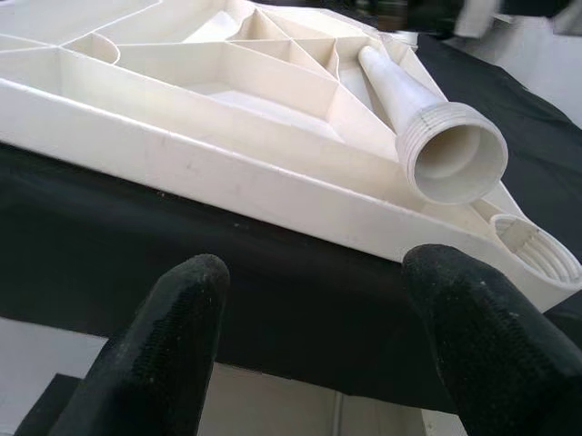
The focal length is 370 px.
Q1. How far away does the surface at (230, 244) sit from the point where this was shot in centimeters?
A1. 18.3

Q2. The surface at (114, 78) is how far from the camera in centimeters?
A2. 20.5

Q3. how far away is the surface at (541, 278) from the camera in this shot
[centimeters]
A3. 19.1

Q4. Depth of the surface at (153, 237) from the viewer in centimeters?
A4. 17.9

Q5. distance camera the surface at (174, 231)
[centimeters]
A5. 17.9

